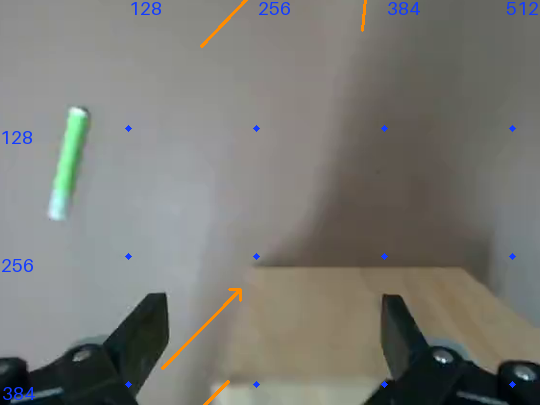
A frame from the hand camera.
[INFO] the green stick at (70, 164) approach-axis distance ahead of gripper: 26 cm.
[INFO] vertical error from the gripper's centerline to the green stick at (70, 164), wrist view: Up 3 cm.
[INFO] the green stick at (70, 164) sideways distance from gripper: Left 25 cm.
